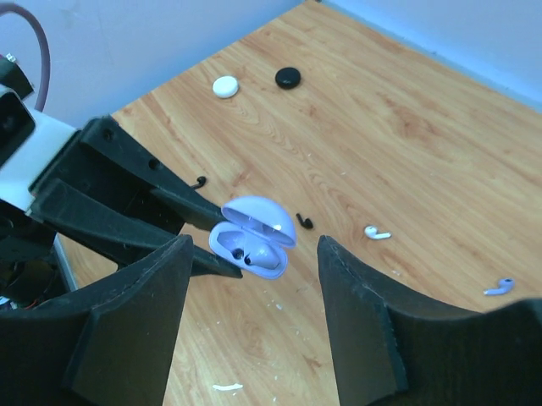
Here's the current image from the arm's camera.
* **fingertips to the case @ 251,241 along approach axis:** 2.5 centimeters
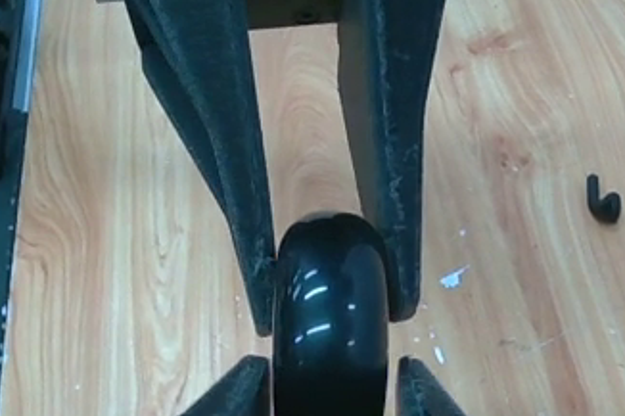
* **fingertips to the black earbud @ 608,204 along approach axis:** 19.3 centimeters
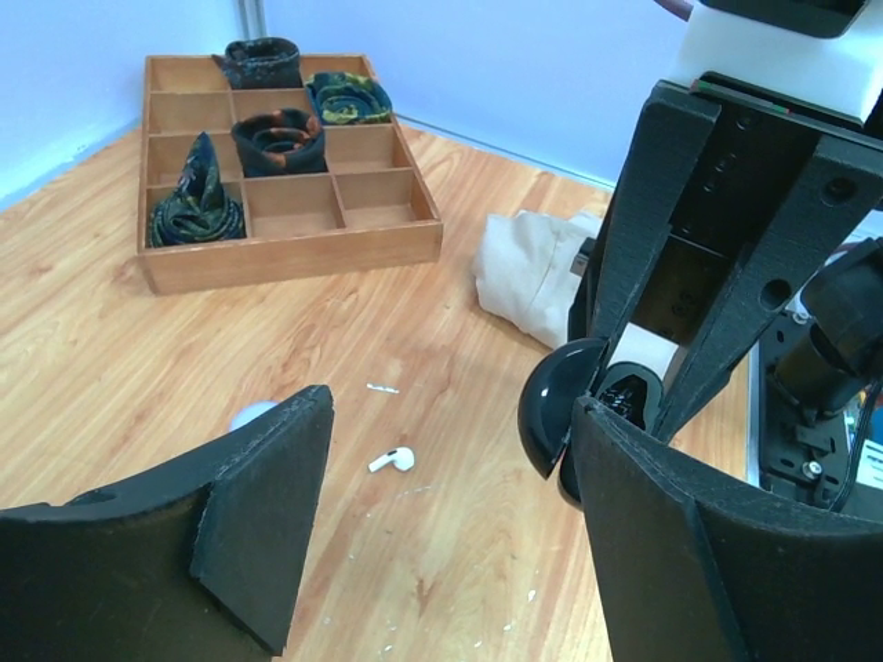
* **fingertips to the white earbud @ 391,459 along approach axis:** 9.9 centimeters
